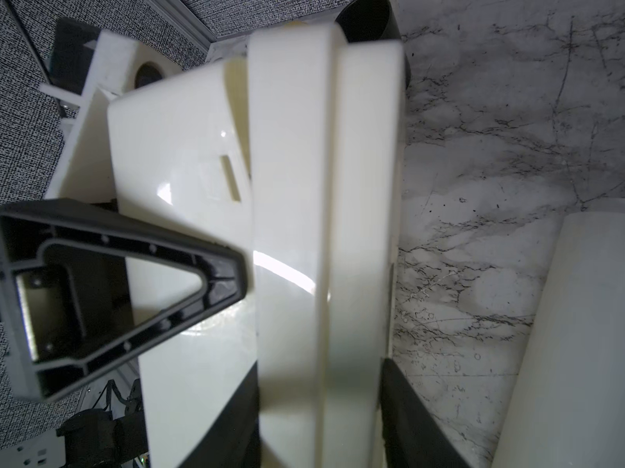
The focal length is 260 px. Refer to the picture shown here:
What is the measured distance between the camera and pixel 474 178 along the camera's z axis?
29.2 centimetres

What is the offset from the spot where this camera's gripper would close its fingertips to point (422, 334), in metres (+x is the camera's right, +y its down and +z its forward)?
(0.118, 0.056, 0.194)

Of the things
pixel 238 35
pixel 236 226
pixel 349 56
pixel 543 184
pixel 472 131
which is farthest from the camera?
pixel 238 35

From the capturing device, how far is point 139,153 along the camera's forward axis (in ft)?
0.32

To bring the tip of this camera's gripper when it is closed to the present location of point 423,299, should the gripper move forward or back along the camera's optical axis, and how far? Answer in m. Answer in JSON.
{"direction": "forward", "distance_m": 0.200}

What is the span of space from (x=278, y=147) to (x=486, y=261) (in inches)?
11.23

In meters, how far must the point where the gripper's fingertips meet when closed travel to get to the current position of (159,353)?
0.07

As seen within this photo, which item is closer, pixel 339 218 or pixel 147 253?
pixel 339 218

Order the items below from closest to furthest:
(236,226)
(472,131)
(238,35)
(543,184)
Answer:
(236,226)
(543,184)
(472,131)
(238,35)

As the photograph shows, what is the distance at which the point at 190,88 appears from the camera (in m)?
0.09

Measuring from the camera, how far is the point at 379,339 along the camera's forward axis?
7.2cm

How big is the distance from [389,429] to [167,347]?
0.284ft

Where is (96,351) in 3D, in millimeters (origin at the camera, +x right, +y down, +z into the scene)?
(-78, 39, 100)

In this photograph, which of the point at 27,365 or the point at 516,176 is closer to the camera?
the point at 27,365

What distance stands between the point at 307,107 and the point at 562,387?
279mm

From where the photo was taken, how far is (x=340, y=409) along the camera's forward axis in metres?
0.08

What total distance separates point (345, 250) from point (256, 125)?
37mm

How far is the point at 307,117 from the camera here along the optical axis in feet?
0.20

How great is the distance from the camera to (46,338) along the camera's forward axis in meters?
0.10

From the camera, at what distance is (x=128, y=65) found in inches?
4.43

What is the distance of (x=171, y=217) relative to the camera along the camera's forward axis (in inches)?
3.80

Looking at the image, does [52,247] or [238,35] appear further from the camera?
[238,35]

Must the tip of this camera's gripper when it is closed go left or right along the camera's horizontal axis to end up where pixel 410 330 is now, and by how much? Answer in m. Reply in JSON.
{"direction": "right", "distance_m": 0.107}

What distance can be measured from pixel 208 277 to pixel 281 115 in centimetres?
5.8

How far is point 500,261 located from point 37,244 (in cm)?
33.5

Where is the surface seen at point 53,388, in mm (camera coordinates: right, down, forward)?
(-97, 54, 105)

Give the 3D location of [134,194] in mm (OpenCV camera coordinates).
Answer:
(-66, -14, 101)
